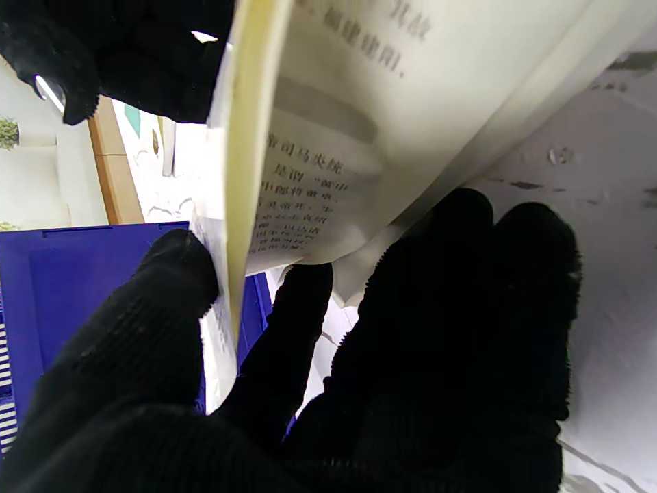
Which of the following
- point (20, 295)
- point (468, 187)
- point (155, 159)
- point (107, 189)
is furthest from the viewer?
point (107, 189)

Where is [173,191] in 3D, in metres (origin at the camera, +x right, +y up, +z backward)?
(-0.156, 0.055, -0.375)

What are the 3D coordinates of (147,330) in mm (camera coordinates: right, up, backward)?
(-32, -15, -64)

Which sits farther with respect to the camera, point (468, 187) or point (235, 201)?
point (468, 187)

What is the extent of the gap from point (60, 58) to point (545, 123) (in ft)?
0.48

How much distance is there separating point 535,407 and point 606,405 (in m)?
0.03

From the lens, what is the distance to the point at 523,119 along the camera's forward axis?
0.09 metres

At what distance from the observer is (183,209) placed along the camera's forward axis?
0.35 m

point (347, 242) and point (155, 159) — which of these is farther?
point (155, 159)

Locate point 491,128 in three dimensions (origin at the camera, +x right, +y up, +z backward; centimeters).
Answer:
(3.8, 2.8, -8.9)

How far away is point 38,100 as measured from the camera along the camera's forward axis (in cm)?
84.3

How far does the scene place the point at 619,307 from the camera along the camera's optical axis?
0.274 ft

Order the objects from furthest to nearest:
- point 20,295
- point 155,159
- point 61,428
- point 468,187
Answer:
point 155,159
point 20,295
point 468,187
point 61,428

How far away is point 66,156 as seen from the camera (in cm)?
78.4

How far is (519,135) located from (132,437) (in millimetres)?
101

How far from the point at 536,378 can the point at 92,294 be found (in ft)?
0.62

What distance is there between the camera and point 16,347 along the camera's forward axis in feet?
0.52

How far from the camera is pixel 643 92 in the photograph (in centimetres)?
7.7

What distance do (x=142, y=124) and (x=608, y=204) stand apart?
1.477 ft

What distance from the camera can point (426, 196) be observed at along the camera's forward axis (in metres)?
0.10

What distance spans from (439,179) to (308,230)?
0.04 m

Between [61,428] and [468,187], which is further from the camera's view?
[468,187]

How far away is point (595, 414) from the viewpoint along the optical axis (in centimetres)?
8.9
